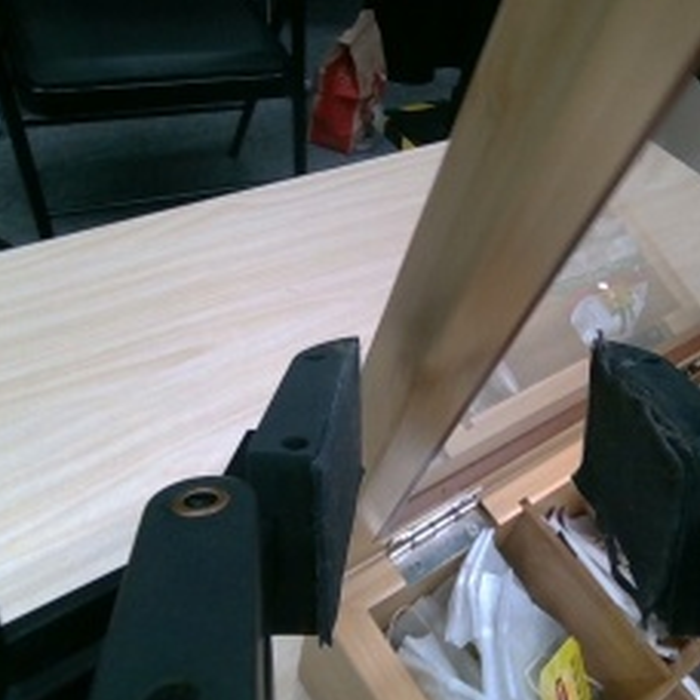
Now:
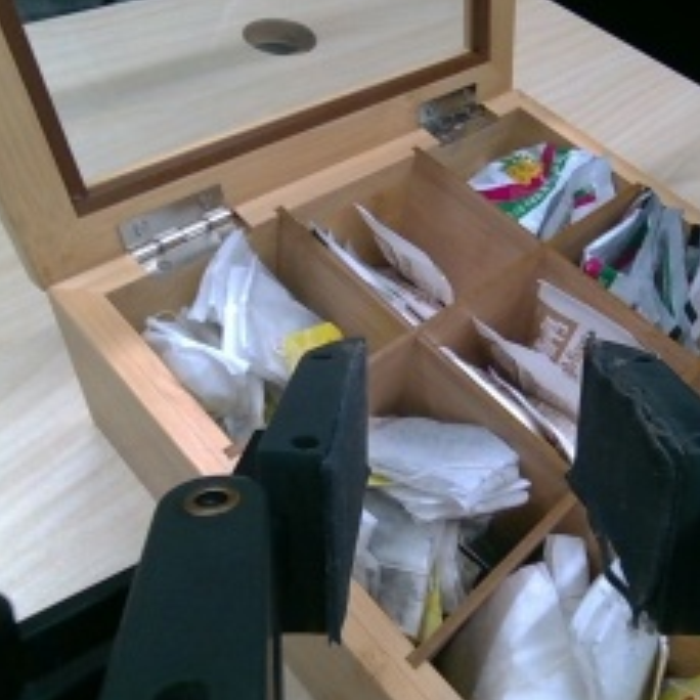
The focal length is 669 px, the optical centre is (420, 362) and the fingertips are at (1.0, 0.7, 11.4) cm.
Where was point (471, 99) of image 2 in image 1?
[697, 363]
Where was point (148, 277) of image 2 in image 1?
[406, 586]
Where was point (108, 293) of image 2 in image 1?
[372, 607]
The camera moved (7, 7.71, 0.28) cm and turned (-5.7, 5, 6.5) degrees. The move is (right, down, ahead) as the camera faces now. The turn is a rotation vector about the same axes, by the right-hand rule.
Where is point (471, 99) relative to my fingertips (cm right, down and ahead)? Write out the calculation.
Match in image 1: (697, 363)
Lens distortion: small
Corrected for the turn = (697, 363) rotated by (5.7, -5, -6.5) degrees = (627, 270)
Parallax in y = 270 - 99 = 171 px
Pixels from centre = 270 - 362 = -92 px
Depth = (focal length * move down - pixels from centre * move ahead) / parallax = (669 * 7.71 - (-92) * 0.28) / 171 = (5157.99 - (-25.76)) / 171 = 5183.75 / 171 = 30.3 cm
Right of the camera = (x - centre x) * depth / focal length = (471 - 420) * 30.3 / 669 = 2.3 cm
Down from the camera = (y - centre y) * depth / focal length = (99 - 362) * 30.3 / 669 = -11.9 cm
Offset = (right, down, depth) - fingertips = (2.3, -11.9, 30.3) - (1.0, 0.7, 11.4) = (1.3, -12.6, 18.9) cm
Between the fingers? no
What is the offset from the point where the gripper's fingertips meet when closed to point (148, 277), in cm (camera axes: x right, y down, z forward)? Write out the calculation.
Match in image 1: (406, 586)
Lens distortion: small
Corrected for the turn = (406, 586) rotated by (5.7, -5, -6.5) degrees = (370, 518)
Parallax in y = 518 - 277 = 241 px
Pixels from centre = 518 - 362 = 156 px
Depth = (focal length * move down - pixels from centre * move ahead) / parallax = (669 * 7.71 - 156 * 0.28) / 241 = (5157.99 - 43.68) / 241 = 5114.31 / 241 = 21.2 cm
Right of the camera = (x - centre x) * depth / focal length = (148 - 420) * 21.2 / 669 = -8.6 cm
Down from the camera = (y - centre y) * depth / focal length = (277 - 362) * 21.2 / 669 = -2.7 cm
Offset = (right, down, depth) - fingertips = (-8.6, -2.7, 21.2) - (1.0, 0.7, 11.4) = (-9.6, -3.4, 9.8) cm
Between the fingers? no
